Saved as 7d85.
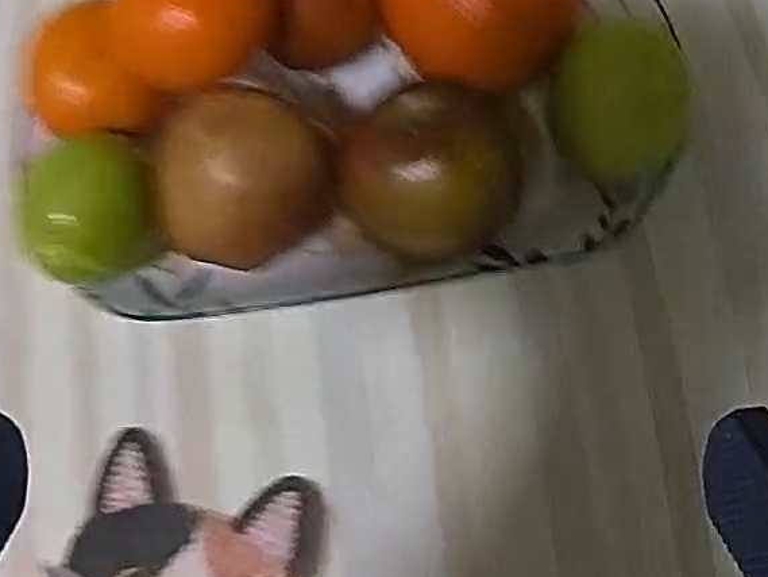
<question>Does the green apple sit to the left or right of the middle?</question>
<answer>left</answer>
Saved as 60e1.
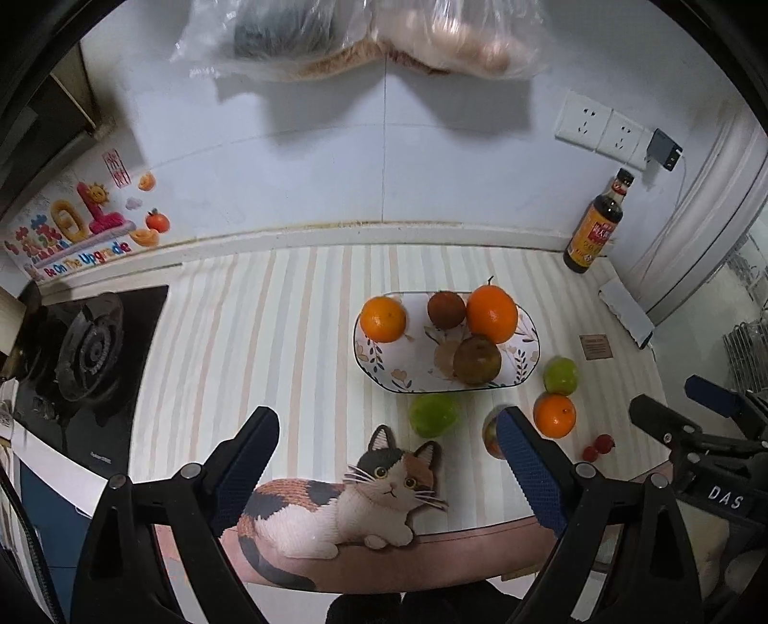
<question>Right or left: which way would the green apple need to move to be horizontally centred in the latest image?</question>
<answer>left</answer>
